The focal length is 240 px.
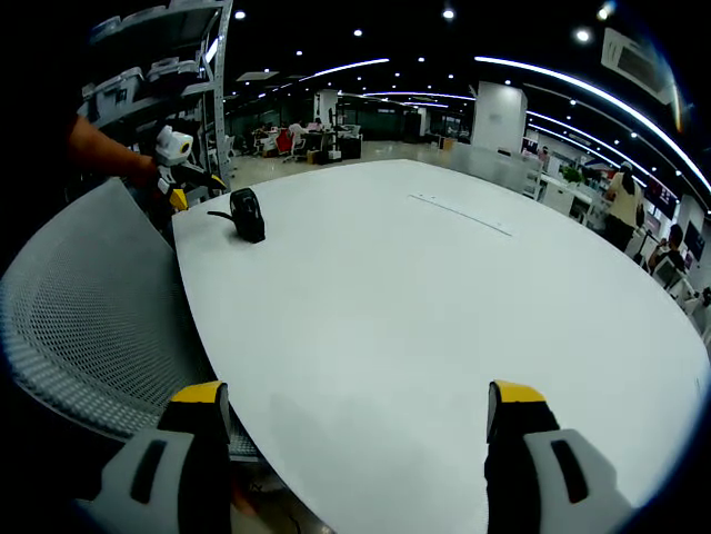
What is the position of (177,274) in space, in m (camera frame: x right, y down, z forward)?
(-0.333, -0.002, 0.335)

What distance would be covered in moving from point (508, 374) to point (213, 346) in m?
0.312

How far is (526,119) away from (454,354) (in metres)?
6.725

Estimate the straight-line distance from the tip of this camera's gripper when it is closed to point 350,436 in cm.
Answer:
7.0

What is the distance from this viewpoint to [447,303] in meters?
0.279

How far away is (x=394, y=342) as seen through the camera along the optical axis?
23.1 centimetres

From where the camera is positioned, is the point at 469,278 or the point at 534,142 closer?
the point at 469,278

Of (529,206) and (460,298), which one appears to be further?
(529,206)

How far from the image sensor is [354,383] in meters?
0.193

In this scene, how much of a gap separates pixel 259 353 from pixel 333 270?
0.156m

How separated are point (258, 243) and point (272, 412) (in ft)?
0.980

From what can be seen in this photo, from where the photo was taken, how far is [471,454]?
0.437 ft

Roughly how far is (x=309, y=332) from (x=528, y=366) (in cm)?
24.7

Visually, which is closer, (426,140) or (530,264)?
(530,264)

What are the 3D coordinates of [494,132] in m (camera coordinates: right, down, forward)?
(3.366, -3.539, 4.342)

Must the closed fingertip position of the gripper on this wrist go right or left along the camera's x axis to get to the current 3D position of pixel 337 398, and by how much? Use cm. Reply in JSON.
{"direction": "left", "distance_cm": 2.3}

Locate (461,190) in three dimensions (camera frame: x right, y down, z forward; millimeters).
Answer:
(351, -290, 718)

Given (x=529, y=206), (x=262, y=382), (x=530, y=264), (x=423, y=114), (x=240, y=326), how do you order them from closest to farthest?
(x=262, y=382), (x=240, y=326), (x=530, y=264), (x=529, y=206), (x=423, y=114)

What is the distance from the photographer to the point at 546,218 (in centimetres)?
61.2

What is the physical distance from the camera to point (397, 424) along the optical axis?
0.531ft

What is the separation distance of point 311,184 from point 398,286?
0.527 metres

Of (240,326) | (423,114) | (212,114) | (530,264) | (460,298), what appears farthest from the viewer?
(423,114)

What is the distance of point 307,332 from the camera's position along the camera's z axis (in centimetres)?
23.8

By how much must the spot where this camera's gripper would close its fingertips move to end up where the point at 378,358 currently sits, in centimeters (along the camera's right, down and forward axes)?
(1.4, 1.8, 8.9)

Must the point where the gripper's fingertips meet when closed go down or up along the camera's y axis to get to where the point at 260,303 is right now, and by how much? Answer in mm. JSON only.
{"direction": "up", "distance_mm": 28}

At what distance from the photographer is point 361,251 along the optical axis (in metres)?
0.368

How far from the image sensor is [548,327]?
0.239 m
